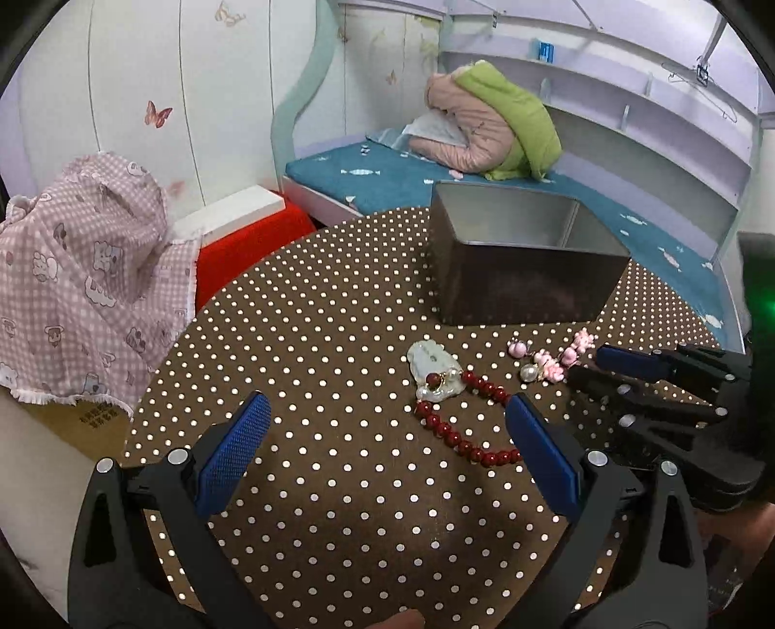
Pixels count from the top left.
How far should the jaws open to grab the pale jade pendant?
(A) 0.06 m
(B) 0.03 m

B

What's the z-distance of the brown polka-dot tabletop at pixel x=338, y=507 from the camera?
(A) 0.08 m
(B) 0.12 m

B

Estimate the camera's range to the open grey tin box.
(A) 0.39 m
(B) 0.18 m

B

